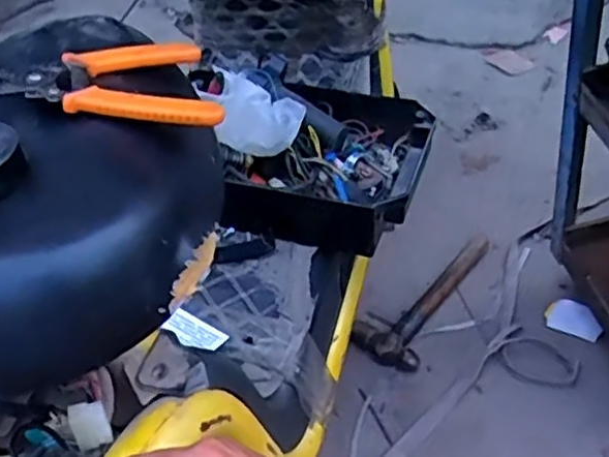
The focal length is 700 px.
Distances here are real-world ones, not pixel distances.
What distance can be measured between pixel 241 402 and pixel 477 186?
0.844 metres

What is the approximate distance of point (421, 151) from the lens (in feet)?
2.652

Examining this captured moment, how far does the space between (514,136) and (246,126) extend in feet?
2.569

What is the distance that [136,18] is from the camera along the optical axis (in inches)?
68.10

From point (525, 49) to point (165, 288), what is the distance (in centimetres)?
132.5

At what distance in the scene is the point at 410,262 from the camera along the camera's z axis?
1194 millimetres

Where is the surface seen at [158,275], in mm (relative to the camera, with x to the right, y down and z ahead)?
(-76, 25, 363)

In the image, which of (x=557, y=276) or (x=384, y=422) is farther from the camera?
(x=557, y=276)

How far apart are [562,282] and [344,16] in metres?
0.572

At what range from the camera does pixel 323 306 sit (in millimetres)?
795

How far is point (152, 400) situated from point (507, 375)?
0.687 metres

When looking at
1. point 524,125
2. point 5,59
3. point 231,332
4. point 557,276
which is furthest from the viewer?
point 524,125

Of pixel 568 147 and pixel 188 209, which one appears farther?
pixel 568 147

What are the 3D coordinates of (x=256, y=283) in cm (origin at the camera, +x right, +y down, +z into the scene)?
(-5.1, 6.0, 74.9)

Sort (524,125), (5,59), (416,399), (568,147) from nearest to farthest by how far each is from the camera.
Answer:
1. (5,59)
2. (568,147)
3. (416,399)
4. (524,125)

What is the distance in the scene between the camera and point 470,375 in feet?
3.379

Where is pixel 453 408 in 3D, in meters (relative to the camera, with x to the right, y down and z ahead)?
(0.214, 0.260, 1.007)

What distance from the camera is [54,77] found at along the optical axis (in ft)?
1.356

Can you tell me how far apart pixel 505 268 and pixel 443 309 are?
0.136 meters

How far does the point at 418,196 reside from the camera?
1.266 meters

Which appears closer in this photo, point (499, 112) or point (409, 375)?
point (409, 375)

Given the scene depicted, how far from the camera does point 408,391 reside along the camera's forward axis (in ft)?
3.417

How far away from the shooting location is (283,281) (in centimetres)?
74.7
